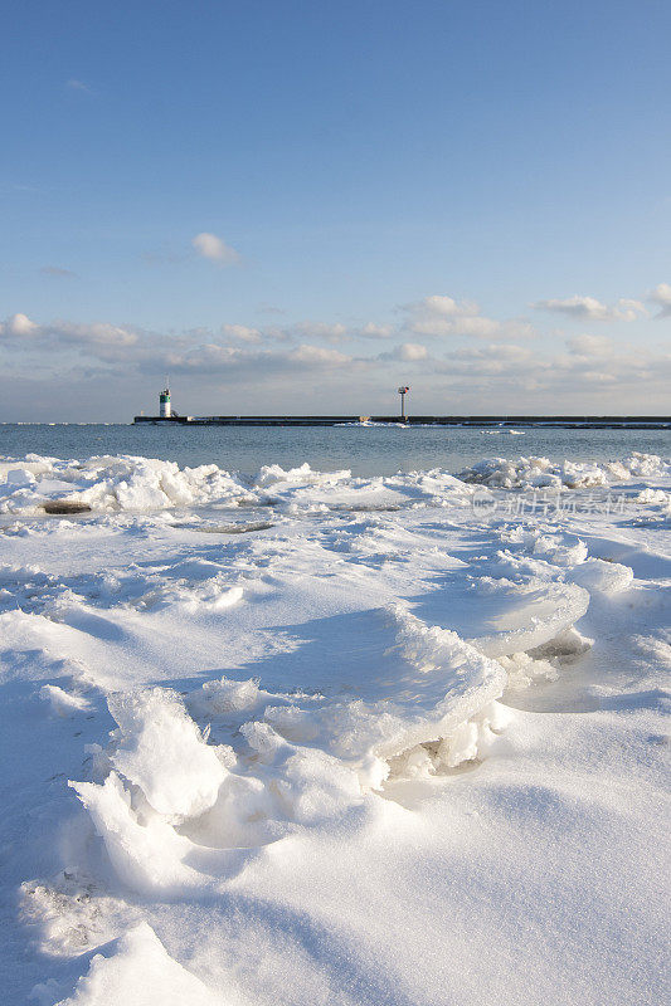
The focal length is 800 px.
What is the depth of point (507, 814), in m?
2.980
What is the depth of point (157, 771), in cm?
276.0
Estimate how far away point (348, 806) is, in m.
2.845
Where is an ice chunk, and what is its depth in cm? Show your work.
Location: (165, 752)
Edges: (126, 693), (202, 812)
Size in pixels = √((202 − 126)² + (812 − 693)²) = 141 px
True size ≈ 50.0 cm
Depth = focal length × true size / size in pixels = 800 × 50.0 / 141 = 283.7 cm
